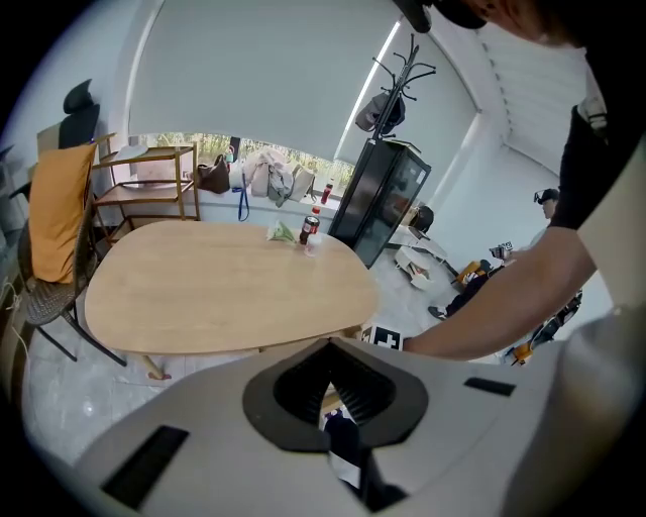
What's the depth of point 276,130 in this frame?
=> That's 91.6cm.
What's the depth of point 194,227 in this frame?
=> That's 47.0cm.
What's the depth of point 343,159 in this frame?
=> That's 126.0cm.
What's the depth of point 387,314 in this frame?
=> That's 115.8cm.
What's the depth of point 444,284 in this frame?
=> That's 197.1cm.
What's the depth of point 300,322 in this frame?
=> That's 36.6cm.
